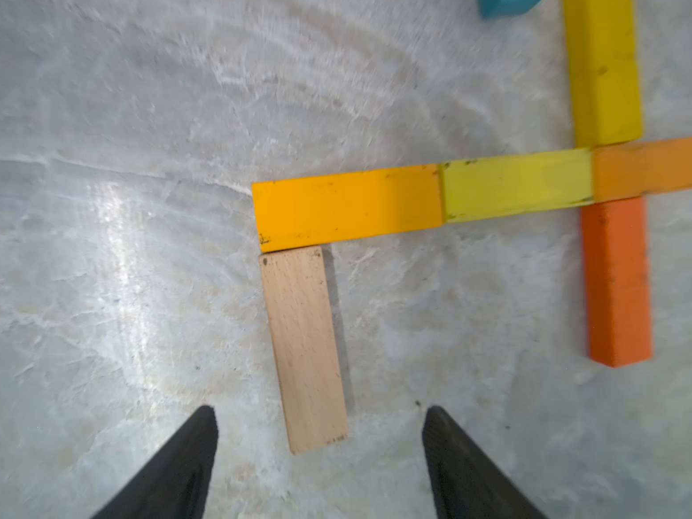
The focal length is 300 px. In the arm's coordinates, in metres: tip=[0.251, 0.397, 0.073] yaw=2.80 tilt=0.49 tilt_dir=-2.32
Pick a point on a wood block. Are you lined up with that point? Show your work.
Wood block: at (293, 269)
Spot straight below the gripper: (305, 368)
Offset right in the image ≈ -0.006 m
Offset up in the image ≈ 0.043 m
Image right, in the arm's axes = (cos(yaw), sin(yaw)) = (cos(2.80), sin(2.80)) = (-0.942, 0.335)
Image up, in the arm's axes = (-sin(yaw), cos(yaw)) = (-0.335, -0.942)
Move = offset right × image right + offset up × image up = -0.006 × (-0.942, 0.335) + 0.043 × (-0.335, -0.942) = (-0.009, -0.043) m
New position = tip + move = (0.251, 0.397) + (-0.009, -0.043) = (0.242, 0.354) m
Length of the move = √((-0.009)² + (-0.043)²) = 0.044 m
Lined up (within 0.02 m)? 0.044 ≥ 0.02, so no
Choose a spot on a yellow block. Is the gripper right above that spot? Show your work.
Yellow block: at (490, 187)
Spot straight below the gripper: (305, 368)
Offset right in the image ≈ 0.092 m
Offset up in the image ≈ 0.081 m
Image right, in the arm's axes = (cos(yaw), sin(yaw)) = (cos(2.80), sin(2.80)) = (-0.942, 0.335)
Image up, in the arm's axes = (-sin(yaw), cos(yaw)) = (-0.335, -0.942)
Move = offset right × image right + offset up × image up = 0.092 × (-0.942, 0.335) + 0.081 × (-0.335, -0.942) = (-0.114, -0.045) m
New position = tip + move = (0.251, 0.397) + (-0.114, -0.045) = (0.137, 0.352) m
Length of the move = √((-0.114)² + (-0.045)²) = 0.123 m
Lined up (within 0.02 m)? 0.123 ≥ 0.02, so no
